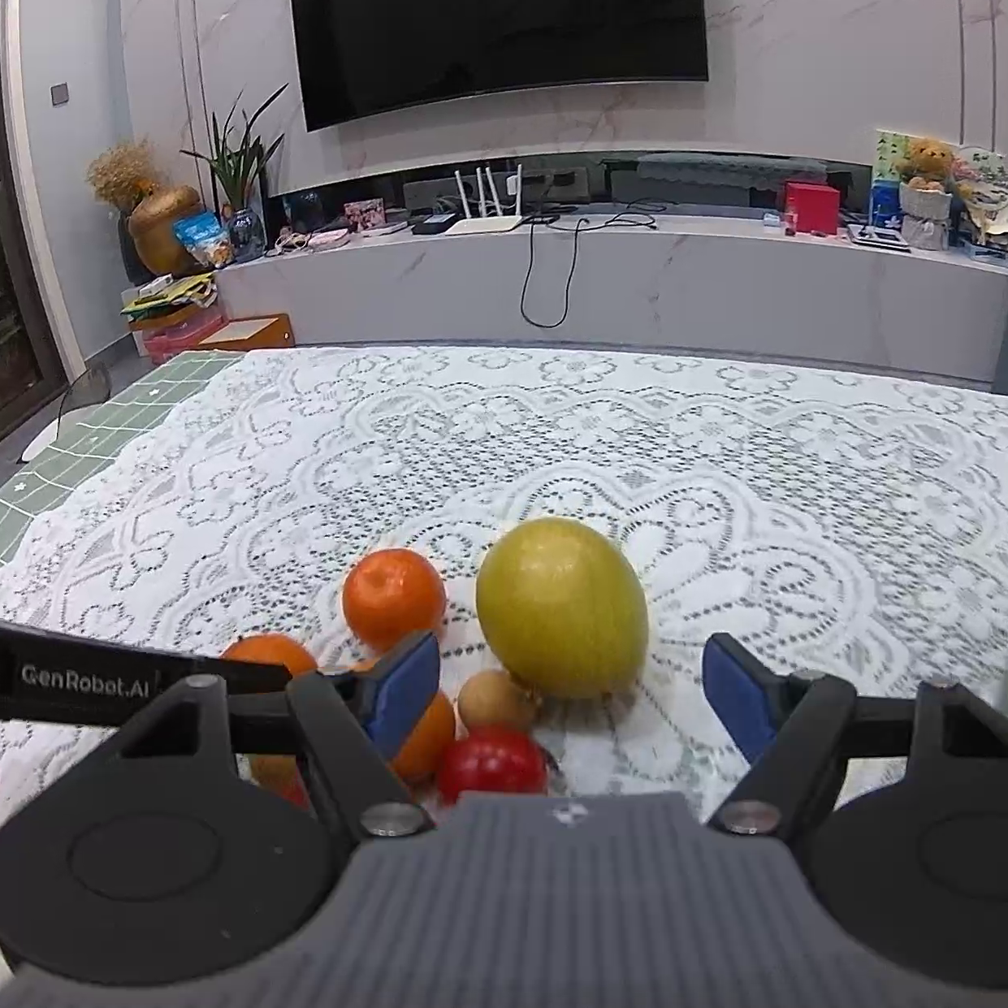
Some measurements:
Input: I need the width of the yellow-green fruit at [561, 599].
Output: 59 millimeters.
